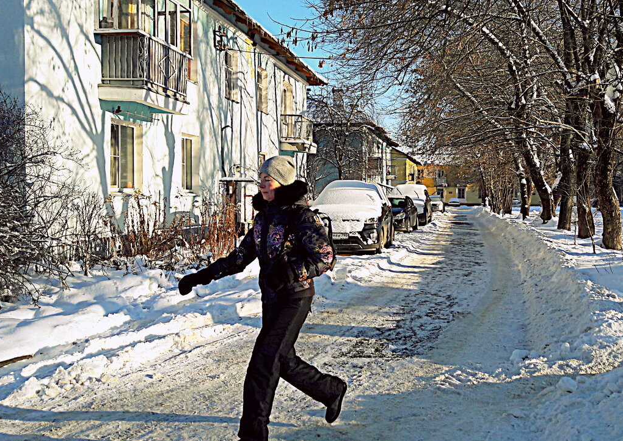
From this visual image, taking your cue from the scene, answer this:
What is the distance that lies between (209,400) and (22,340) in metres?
2.52

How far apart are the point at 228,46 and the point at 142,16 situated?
235 inches

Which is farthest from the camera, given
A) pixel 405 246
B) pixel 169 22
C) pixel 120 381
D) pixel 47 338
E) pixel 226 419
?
pixel 405 246

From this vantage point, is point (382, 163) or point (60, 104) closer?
point (60, 104)

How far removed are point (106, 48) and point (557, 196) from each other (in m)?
18.0

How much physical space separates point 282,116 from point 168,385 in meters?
21.4

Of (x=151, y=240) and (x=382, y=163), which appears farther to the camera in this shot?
(x=382, y=163)

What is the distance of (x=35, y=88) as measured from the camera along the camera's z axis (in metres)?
10.6

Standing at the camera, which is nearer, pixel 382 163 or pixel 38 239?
pixel 38 239

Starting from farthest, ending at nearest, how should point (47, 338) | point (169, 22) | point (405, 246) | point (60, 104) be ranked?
1. point (405, 246)
2. point (169, 22)
3. point (60, 104)
4. point (47, 338)

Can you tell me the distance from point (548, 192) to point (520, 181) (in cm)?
1135

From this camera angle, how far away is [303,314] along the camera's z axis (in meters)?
3.62

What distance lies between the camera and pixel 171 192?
49.7 feet

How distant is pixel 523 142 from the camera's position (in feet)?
54.7

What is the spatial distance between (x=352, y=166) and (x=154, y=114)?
77.7ft

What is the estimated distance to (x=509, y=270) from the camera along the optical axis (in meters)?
12.3

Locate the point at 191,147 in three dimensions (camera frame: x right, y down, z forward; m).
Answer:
(-3.56, -2.18, 17.00)

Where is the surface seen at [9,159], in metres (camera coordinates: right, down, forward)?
(-4.18, -0.84, 7.96)

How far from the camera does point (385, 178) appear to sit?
174ft

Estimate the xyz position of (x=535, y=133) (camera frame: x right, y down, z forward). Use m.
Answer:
(5.70, -2.21, 14.43)

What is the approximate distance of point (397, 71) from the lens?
10297 mm

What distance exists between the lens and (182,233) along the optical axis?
36.4ft

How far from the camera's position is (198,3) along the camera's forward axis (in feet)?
55.2
